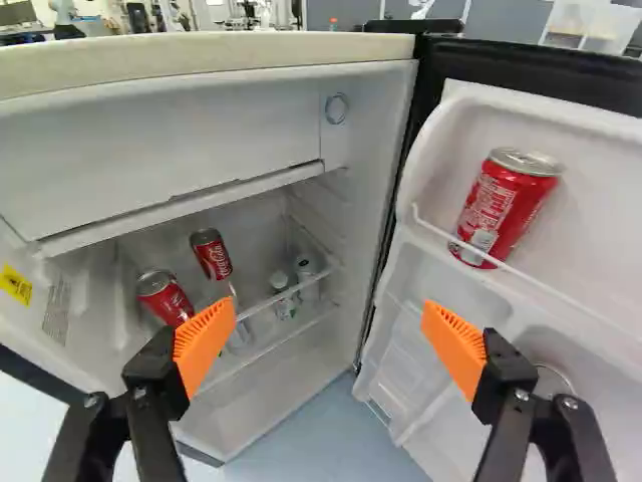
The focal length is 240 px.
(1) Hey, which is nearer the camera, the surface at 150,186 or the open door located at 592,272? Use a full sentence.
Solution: Looking at the surface at 150,186 and the open door located at 592,272, what sits nearer the lens is the open door located at 592,272.
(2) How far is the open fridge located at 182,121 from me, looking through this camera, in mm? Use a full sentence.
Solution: The open fridge located at 182,121 has a depth from the camera of 229 mm.
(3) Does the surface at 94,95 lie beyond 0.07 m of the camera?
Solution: Yes.
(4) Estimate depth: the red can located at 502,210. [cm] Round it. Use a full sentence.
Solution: The z-distance from the camera to the red can located at 502,210 is 20 cm.
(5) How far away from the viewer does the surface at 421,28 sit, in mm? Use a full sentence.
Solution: In camera coordinates, the surface at 421,28 has a depth of 225 mm.
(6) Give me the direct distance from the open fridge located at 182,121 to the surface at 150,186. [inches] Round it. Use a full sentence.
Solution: As the crow flies, the open fridge located at 182,121 to the surface at 150,186 is 3 in.
